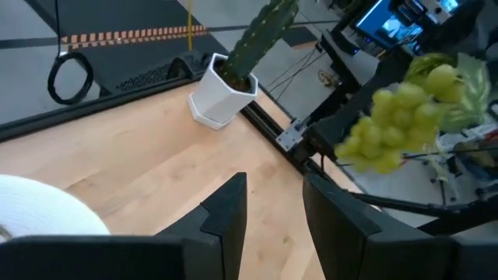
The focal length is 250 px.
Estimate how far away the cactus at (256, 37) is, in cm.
51.7
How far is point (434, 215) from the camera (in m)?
0.605
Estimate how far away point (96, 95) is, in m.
1.507
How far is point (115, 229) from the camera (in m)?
0.398
